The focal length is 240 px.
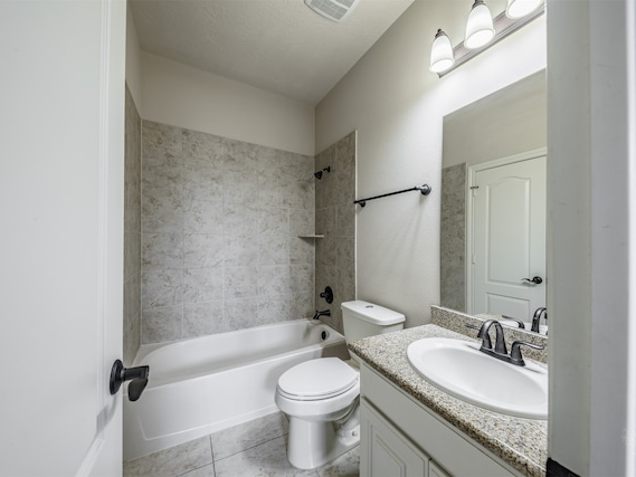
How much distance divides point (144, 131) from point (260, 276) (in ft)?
4.68

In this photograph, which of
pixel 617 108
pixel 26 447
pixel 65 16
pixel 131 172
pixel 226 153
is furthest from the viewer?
pixel 226 153

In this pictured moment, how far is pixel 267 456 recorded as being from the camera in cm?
137

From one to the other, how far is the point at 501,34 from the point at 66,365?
159 centimetres

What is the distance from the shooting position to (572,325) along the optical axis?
0.23 meters

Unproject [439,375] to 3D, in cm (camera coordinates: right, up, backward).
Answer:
(41, -46, -79)

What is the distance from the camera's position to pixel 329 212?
2.22 meters

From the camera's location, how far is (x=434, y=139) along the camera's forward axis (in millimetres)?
1240

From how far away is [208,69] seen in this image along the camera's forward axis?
1992 millimetres

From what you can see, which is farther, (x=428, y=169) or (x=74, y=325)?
(x=428, y=169)

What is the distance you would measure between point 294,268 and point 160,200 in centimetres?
124

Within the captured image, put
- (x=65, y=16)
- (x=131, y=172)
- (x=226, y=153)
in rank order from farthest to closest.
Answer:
(x=226, y=153)
(x=131, y=172)
(x=65, y=16)

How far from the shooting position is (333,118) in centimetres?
216

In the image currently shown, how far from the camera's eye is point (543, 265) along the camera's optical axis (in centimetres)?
82

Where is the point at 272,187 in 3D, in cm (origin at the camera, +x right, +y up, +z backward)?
(-42, 49, -230)

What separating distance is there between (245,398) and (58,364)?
154 cm

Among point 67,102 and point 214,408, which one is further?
point 214,408

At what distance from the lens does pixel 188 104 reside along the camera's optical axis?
1.97 metres

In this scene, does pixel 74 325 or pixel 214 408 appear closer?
pixel 74 325

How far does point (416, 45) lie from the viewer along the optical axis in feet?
4.40

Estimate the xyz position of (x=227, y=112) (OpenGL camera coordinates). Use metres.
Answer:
(-0.77, 1.08, -2.11)

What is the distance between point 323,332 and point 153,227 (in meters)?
1.59

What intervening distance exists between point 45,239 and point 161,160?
1.82 meters
